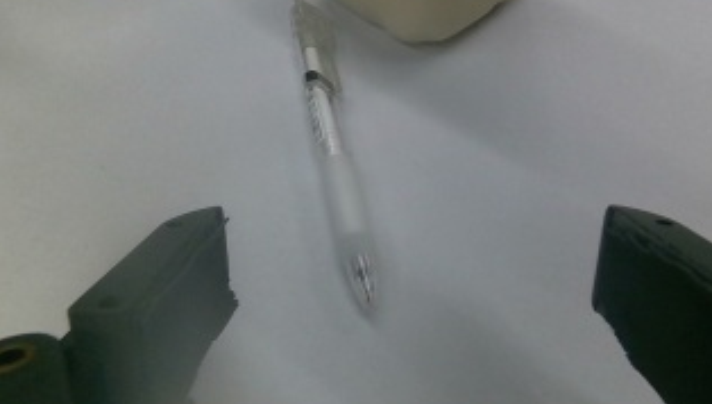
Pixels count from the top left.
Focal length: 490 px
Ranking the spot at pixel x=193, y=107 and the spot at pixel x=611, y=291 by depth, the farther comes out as the spot at pixel x=193, y=107.
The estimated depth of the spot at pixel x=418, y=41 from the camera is 0.201 meters.
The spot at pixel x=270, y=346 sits 0.145 meters from the camera.
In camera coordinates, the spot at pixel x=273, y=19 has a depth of 0.224 meters.
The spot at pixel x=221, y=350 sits 0.145 meters from the camera.
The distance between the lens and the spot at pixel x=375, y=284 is 0.150 meters.
